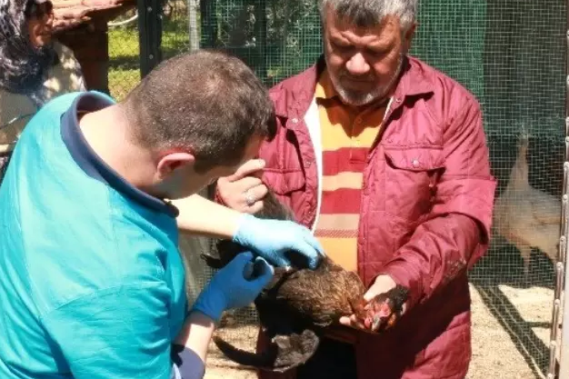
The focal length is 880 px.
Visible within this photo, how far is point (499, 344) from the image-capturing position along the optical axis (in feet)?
18.3

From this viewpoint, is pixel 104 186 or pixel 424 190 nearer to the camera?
pixel 104 186

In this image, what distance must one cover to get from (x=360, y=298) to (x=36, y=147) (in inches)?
41.6

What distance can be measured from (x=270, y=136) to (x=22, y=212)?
0.53 m

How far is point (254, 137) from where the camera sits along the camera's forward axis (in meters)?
1.79

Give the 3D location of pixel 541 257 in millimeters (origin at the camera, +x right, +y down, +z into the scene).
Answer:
(1784, 474, 6092)

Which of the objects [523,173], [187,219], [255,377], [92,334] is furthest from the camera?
[523,173]

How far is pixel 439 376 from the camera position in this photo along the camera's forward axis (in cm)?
267

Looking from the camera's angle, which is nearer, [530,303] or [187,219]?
[187,219]

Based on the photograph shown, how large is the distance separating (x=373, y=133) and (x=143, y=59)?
2691 mm

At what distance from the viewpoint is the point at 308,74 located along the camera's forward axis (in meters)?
2.79

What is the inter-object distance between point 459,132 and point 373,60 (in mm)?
360

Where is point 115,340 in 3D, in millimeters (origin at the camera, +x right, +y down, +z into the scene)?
(-326, 292, 1701)

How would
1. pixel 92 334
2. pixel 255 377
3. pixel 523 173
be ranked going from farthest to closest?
pixel 523 173 > pixel 255 377 > pixel 92 334

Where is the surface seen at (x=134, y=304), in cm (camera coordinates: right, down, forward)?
(-29, 22, 171)

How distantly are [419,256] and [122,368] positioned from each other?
1.04 meters

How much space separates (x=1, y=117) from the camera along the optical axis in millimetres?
4793

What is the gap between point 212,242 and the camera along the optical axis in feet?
17.4

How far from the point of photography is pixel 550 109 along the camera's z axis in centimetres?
577

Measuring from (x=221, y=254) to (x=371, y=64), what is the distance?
717 millimetres

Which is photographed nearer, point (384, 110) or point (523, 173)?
point (384, 110)

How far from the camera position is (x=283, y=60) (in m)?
5.42

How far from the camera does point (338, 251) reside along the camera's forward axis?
8.97 feet
